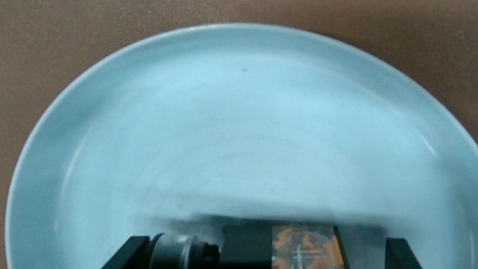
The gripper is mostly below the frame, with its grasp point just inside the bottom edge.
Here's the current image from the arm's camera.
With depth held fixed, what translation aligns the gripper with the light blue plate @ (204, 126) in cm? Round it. left by 2 cm; up by 6 cm
